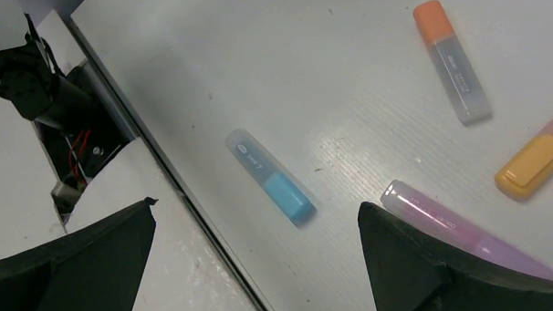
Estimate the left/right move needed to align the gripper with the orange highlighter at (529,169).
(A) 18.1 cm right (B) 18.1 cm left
A
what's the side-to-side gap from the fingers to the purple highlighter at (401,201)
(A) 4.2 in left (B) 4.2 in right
B
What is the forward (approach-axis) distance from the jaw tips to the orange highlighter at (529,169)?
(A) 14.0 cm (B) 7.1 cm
B
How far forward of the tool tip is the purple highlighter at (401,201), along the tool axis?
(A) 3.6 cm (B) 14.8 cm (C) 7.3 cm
C
